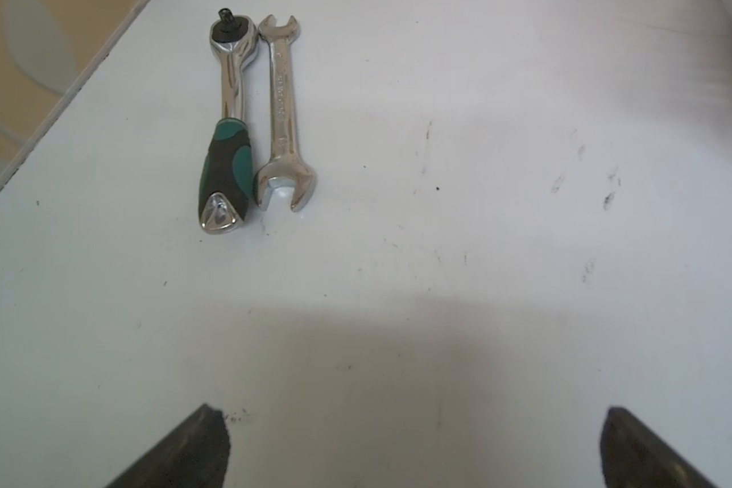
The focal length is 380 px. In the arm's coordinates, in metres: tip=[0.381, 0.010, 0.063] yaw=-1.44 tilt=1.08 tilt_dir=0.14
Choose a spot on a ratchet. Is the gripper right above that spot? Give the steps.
Ratchet: at (225, 124)
Where the gripper would land: (415, 447)
Offset right in the picture ≈ -0.101 m
Offset up in the picture ≈ 0.141 m
Picture right, in the arm's axes = (cos(yaw), sin(yaw)) = (cos(-1.44), sin(-1.44)) = (0.130, -0.991)
Picture up, in the arm's axes = (-sin(yaw), cos(yaw)) = (0.991, 0.130)
Move = offset right * picture right + offset up * picture up = -0.101 * (0.130, -0.991) + 0.141 * (0.991, 0.130) = (0.127, 0.118) m
Target = tip + move = (0.381, 0.010) + (0.127, 0.118) = (0.508, 0.128) m
Distance to move = sqrt(0.127^2 + 0.118^2) = 0.173 m
Lined up (within 0.02 m)? 0.173 >= 0.02, so no
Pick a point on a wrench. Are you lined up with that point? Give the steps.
Wrench: at (282, 106)
Where the gripper would land: (415, 447)
Offset right in the picture ≈ -0.075 m
Offset up in the picture ≈ 0.160 m
Picture right, in the arm's axes = (cos(yaw), sin(yaw)) = (cos(-1.44), sin(-1.44)) = (0.130, -0.991)
Picture up, in the arm's axes = (-sin(yaw), cos(yaw)) = (0.991, 0.130)
Move = offset right * picture right + offset up * picture up = -0.075 * (0.130, -0.991) + 0.160 * (0.991, 0.130) = (0.149, 0.095) m
Target = tip + move = (0.381, 0.010) + (0.149, 0.095) = (0.530, 0.105) m
Distance to move = sqrt(0.149^2 + 0.095^2) = 0.177 m
Lined up (within 0.02 m)? 0.177 >= 0.02, so no
